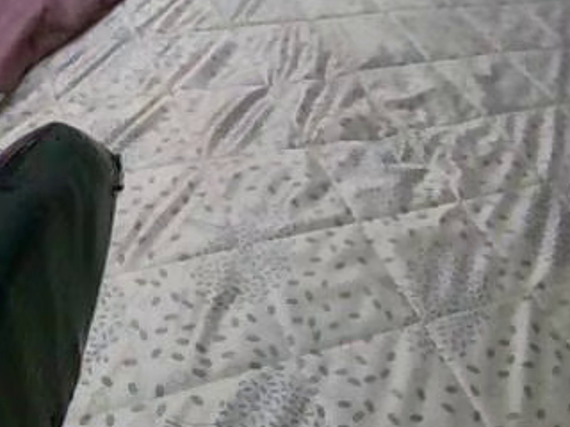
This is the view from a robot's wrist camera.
Identify whichever of the spot at (542,48) and the spot at (364,324) lies farther from the camera. I think the spot at (542,48).
Identify whichever of the spot at (378,274) and the spot at (148,11) lies farther from the camera. I think the spot at (148,11).
At what distance from the camera does the spot at (487,59) appear? 30.9 in from the camera.
How much distance separates the camera from the spot at (522,217)? Maybe 24.4 in.
Give the depth of the spot at (293,155) relative to the camera. It's 24.8 in away.
